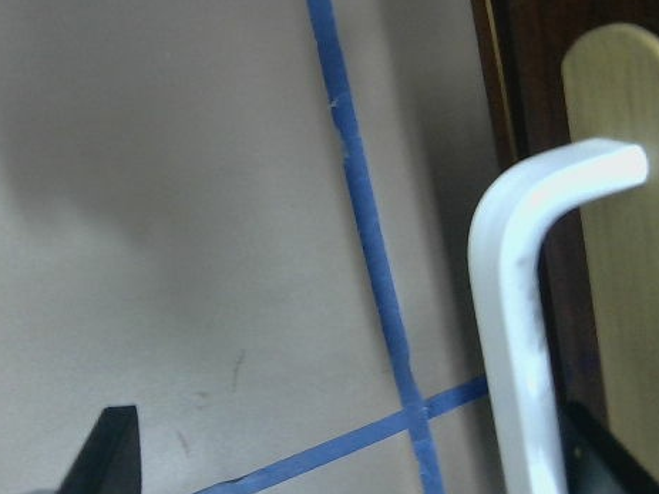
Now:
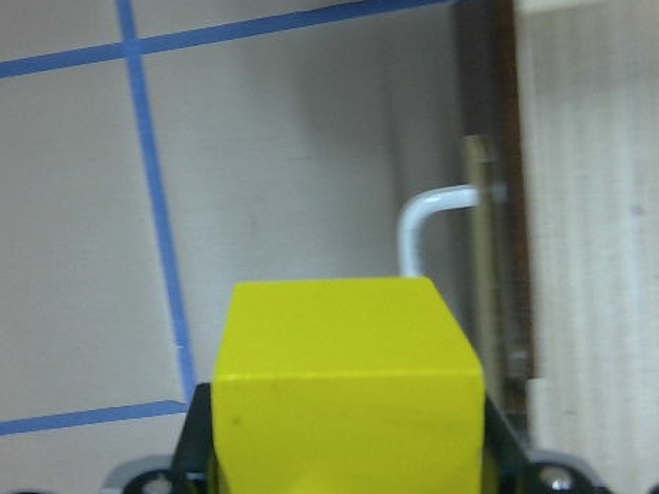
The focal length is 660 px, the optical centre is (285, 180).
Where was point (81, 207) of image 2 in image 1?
out of view
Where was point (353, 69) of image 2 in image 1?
[36, 12]
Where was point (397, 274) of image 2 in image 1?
[167, 347]
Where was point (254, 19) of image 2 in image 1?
out of view
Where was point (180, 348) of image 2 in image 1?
out of view
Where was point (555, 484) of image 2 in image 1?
on the gripper
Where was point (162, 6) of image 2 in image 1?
out of view
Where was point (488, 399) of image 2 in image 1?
on the gripper
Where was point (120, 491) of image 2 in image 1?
on the gripper
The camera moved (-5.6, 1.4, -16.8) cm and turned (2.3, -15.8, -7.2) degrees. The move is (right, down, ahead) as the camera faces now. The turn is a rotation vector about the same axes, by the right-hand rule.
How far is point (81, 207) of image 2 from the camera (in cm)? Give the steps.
Same point in image 1: out of view, so can't triangulate
Depth by eye: about 43.5 cm
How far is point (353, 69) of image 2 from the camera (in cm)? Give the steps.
Same point in image 1: (36, 12)
Lens distortion: small
Without the rotation = (36, 12) rotated by (-2.3, 15.8, 7.2) degrees = (249, 32)
Parallax in x = 249 - 353 = -104 px
Pixels from centre = 249 - 285 = -36 px
Depth = (focal length * move right - pixels from centre * move ahead) / parallax = (660 * (-5.6) - (-36) * (-16.8)) / (-104) = (-3696 - 604.8) / (-104) = -4300.8 / (-104) = 41.4 cm
